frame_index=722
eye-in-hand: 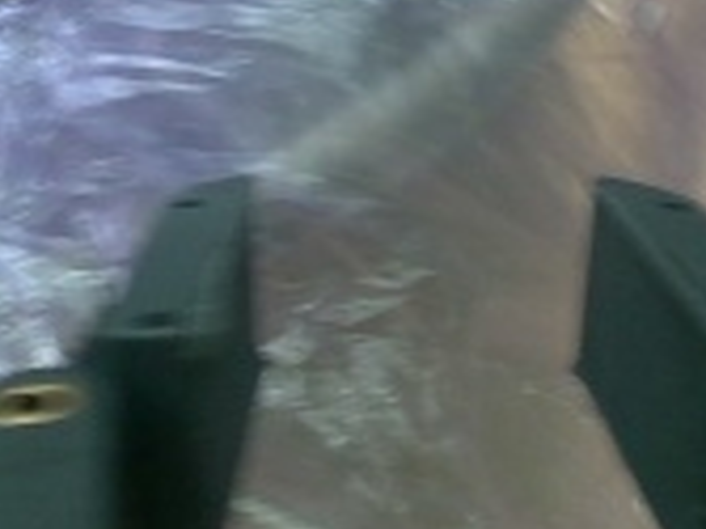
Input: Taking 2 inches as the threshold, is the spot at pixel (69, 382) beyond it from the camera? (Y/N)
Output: Y
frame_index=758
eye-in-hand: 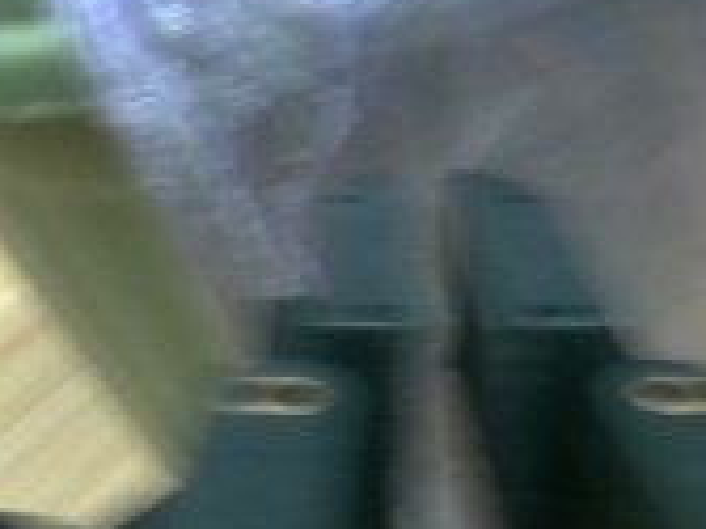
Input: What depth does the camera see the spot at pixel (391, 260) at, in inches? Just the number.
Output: 3.5
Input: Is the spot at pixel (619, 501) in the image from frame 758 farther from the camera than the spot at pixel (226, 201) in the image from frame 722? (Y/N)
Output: N
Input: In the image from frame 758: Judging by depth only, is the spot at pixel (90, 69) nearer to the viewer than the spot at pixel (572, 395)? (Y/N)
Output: N
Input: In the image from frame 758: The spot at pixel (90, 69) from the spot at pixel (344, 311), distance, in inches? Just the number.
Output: 2.1
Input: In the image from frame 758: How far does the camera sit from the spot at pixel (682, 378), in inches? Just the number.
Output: 2.9
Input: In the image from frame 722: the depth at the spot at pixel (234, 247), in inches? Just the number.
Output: 3.6
